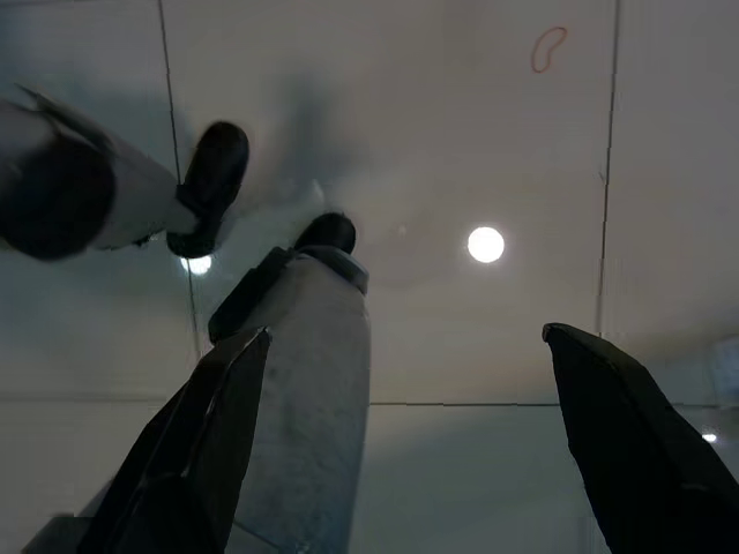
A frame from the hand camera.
Q: In this picture, how far from the camera is point (x=363, y=226)?
A: 61.4 cm
Q: In this picture, how far from the camera is point (x=183, y=335)?
A: 67.5 cm
Q: In this picture, how far from the camera is point (x=551, y=212)?
A: 59.7 cm
